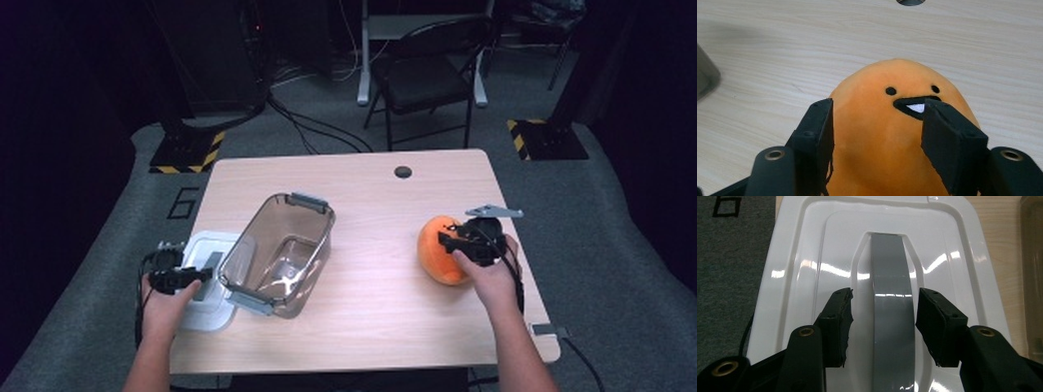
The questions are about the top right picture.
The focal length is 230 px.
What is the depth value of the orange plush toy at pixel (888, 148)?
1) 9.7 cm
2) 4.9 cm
1
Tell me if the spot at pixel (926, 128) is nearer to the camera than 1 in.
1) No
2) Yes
1
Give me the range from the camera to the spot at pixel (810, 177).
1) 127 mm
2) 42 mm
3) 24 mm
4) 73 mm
4
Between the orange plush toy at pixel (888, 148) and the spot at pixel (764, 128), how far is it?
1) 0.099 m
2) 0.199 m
2
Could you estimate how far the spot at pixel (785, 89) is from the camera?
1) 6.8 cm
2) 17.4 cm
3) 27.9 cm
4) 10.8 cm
3
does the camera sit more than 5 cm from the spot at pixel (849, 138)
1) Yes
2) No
1
